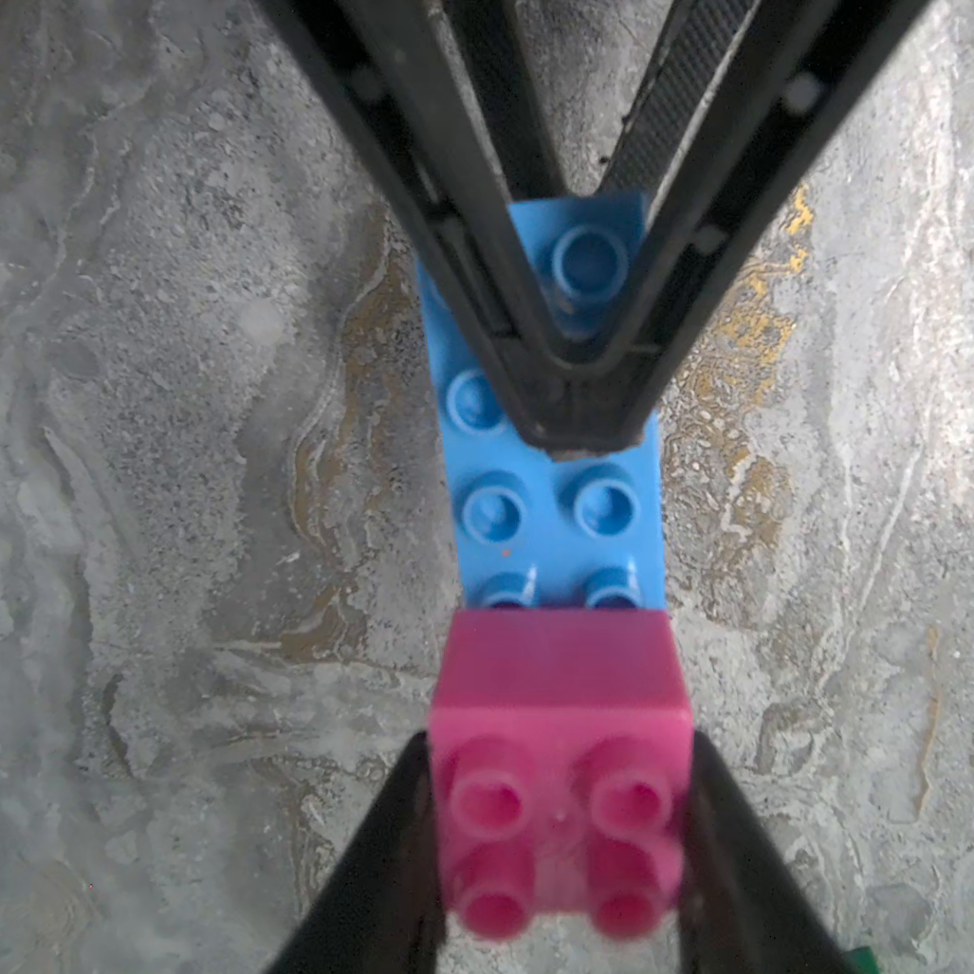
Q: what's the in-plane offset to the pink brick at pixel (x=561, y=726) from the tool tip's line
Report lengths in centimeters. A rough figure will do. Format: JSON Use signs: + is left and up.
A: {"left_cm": 0, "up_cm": 2}
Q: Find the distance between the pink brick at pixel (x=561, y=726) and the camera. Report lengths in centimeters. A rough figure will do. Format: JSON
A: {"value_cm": 8}
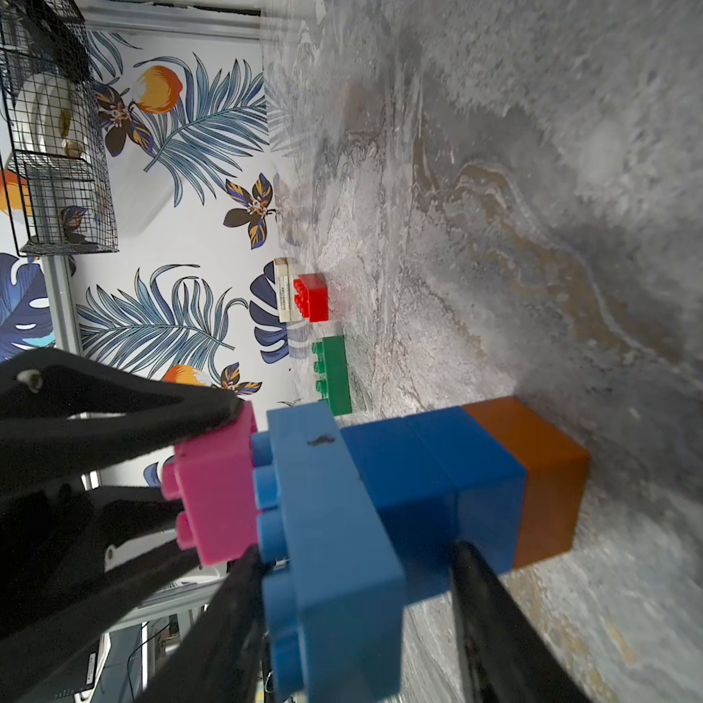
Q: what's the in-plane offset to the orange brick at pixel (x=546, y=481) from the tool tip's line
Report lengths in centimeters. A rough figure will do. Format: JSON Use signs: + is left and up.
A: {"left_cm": -4, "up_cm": 2}
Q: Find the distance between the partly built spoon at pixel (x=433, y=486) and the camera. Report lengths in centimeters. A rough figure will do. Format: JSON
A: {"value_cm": 9}
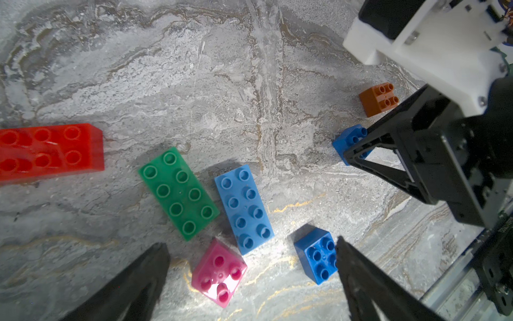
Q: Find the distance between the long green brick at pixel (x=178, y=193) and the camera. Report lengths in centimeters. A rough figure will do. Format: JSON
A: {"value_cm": 14}
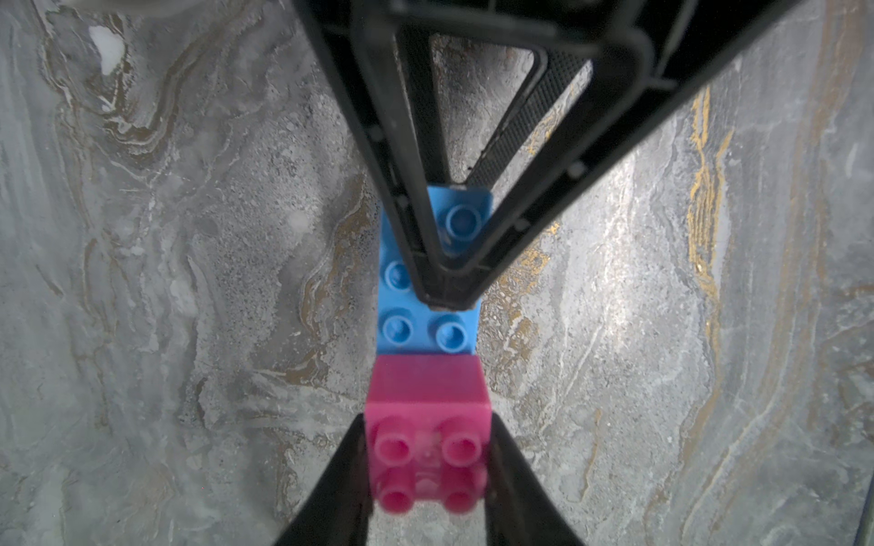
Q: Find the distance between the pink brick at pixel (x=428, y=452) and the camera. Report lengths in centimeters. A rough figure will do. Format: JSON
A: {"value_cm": 8}
